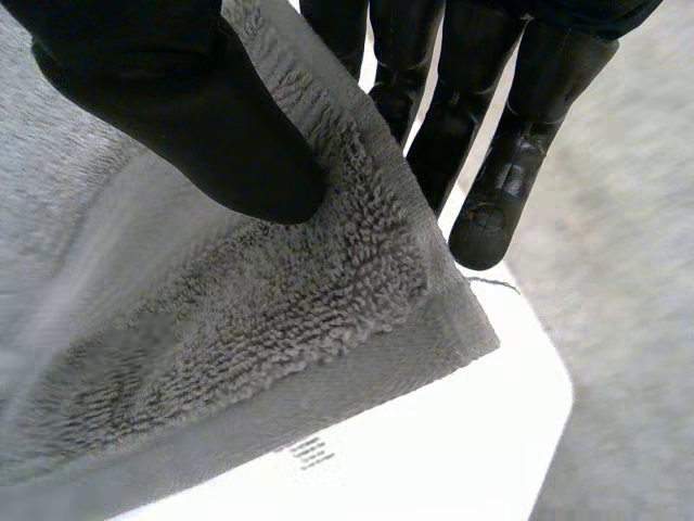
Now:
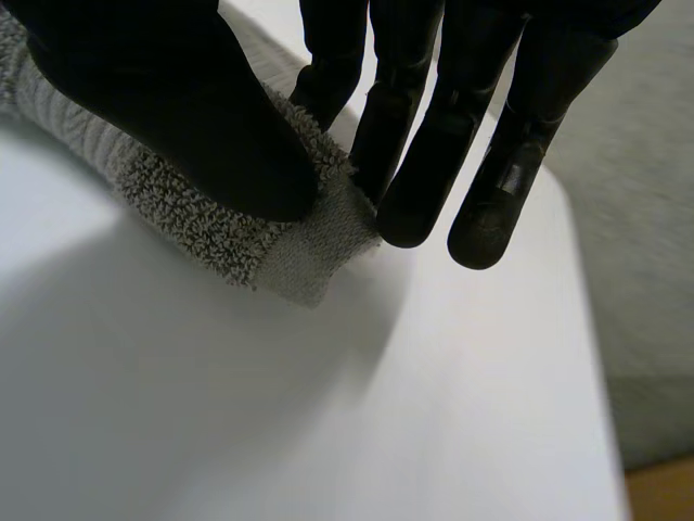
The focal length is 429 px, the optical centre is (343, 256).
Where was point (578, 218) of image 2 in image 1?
[568, 422]
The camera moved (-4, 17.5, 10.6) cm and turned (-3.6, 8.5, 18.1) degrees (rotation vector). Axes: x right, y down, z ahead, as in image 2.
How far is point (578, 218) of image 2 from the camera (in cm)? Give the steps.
Same point in image 1: (568, 422)
Lens distortion: small
Without the rotation = (568, 422) rotated by (3.6, -8.5, -18.1) degrees = (522, 321)
Disparity in y = 321 − 218 = 103 px
Pixels from centre = 321 − 256 = 65 px
Depth = (focal length × move down − pixels from centre × move ahead) / disparity = (429 × 17.5 − 65 × 10.6) / 103 = (7507.5 − 689) / 103 = 6818.5 / 103 = 66.2 cm
